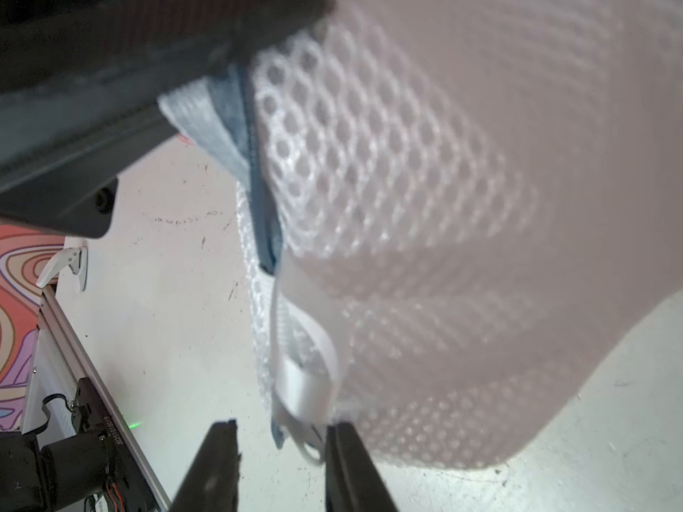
**Is point (246, 366) out past 60 cm from the camera? (Y/N)**
N.

**Is point (586, 455) more than 10 cm from where the picture was taken? (Y/N)**
Y.

**Tell me the distance from the camera to point (172, 285). Answer in a sentence.**
That's 34.7 cm.

**From the camera, how far is point (103, 451)? Tell me briefly.**
Looks like 39.2 cm.

